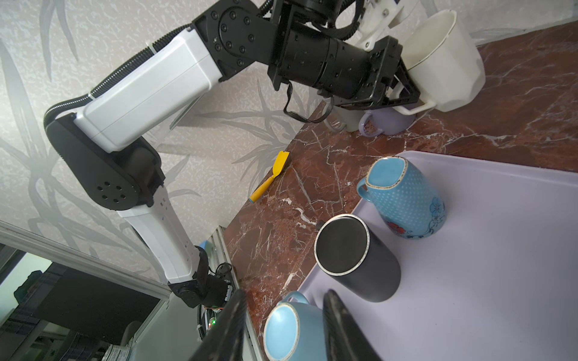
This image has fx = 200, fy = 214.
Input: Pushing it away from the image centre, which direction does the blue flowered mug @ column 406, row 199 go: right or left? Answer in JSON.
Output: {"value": "right"}
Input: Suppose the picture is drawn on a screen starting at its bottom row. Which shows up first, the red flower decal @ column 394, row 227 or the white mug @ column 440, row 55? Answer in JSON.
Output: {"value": "the red flower decal"}
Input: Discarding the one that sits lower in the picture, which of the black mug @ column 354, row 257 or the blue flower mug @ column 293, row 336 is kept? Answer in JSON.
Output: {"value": "the black mug"}
